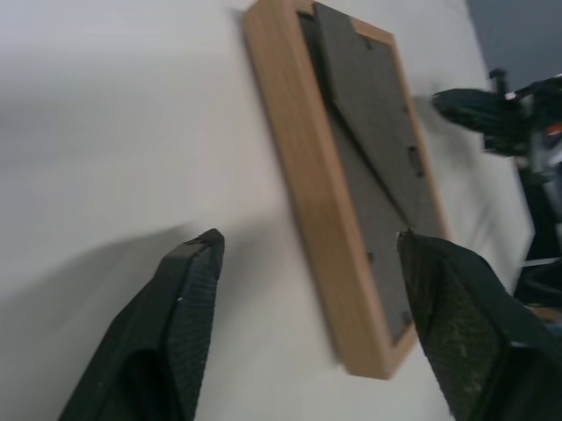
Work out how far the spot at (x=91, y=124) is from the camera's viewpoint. 9.6 centimetres
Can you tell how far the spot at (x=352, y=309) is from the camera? 14.0 centimetres
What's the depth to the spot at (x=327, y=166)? 13.3 centimetres
